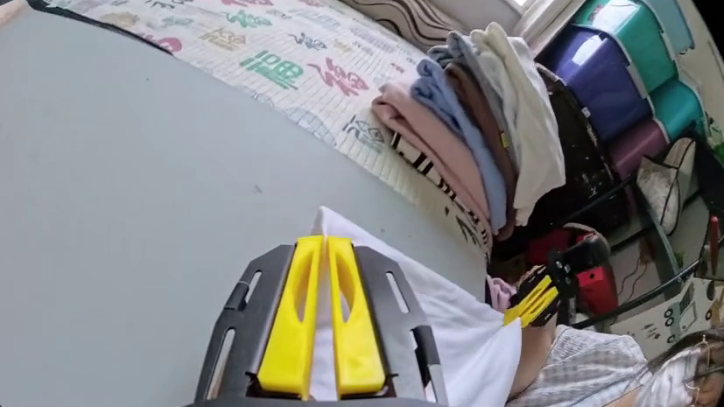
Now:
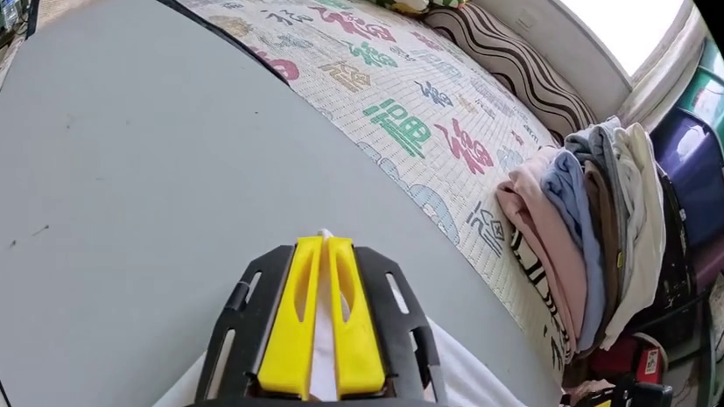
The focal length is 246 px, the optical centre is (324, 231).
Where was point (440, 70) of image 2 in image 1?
[317, 22]
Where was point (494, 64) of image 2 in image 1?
[377, 12]
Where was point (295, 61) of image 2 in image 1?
[178, 37]
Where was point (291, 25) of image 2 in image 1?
[174, 8]
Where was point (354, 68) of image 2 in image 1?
[230, 32]
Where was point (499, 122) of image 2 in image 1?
[378, 57]
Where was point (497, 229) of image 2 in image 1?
[376, 134]
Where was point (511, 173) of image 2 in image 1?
[381, 88]
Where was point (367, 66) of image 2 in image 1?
[242, 28]
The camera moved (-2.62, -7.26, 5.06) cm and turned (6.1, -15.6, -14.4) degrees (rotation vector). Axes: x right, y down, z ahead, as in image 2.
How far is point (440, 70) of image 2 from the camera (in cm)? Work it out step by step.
Same point in image 1: (317, 22)
Lens distortion: too large to triangulate
Depth ~ 46.6 cm
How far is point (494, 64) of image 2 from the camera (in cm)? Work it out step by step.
Same point in image 1: (377, 12)
Lens distortion: too large to triangulate
Depth ~ 67.5 cm
